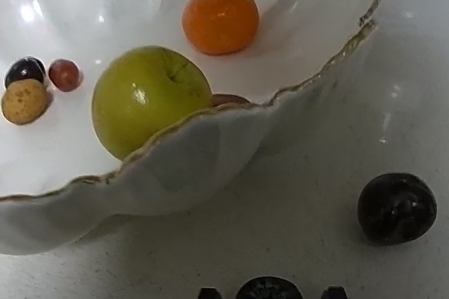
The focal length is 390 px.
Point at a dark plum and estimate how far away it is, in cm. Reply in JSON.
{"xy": [396, 209], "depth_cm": 12.9}
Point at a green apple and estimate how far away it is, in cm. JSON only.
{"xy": [148, 100], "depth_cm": 13.0}
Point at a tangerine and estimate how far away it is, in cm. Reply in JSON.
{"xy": [220, 19], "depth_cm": 19.6}
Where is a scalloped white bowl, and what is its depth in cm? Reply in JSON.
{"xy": [162, 175], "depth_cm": 9.2}
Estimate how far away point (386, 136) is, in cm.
18.1
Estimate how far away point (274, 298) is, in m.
0.118
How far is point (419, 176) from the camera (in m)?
0.165
